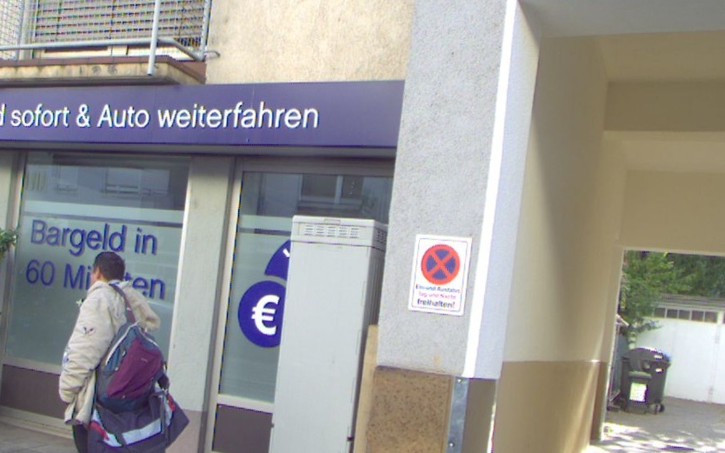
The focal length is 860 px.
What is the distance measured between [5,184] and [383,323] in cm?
445

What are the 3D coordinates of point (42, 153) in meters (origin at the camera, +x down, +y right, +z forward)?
(-0.66, -2.90, 7.54)

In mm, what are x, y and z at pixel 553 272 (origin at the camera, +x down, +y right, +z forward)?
(369, 1475, 7165)

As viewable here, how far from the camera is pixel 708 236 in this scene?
14.1 metres

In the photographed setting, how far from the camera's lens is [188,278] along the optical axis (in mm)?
6835

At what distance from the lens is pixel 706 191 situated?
46.7 feet

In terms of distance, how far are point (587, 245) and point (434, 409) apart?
17.4ft

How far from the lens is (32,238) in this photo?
7515mm

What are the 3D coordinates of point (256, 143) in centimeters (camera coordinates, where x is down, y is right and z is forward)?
(-57, -78, 625)

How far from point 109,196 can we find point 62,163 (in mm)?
972

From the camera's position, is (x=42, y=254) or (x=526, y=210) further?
(x=42, y=254)

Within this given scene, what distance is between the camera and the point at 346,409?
4860 millimetres

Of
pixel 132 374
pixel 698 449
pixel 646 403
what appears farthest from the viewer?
pixel 646 403

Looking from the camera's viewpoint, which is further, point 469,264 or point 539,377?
point 539,377

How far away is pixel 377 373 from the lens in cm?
479

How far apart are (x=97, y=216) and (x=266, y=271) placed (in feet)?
5.66

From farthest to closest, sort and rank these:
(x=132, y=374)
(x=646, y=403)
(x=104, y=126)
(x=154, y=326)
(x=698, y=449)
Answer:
1. (x=646, y=403)
2. (x=698, y=449)
3. (x=104, y=126)
4. (x=154, y=326)
5. (x=132, y=374)

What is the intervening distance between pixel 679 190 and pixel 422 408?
1081 cm

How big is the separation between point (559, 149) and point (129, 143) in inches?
129

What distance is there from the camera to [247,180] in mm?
7055

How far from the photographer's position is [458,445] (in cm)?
457

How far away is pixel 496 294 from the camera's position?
15.8ft

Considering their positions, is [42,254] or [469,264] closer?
[469,264]
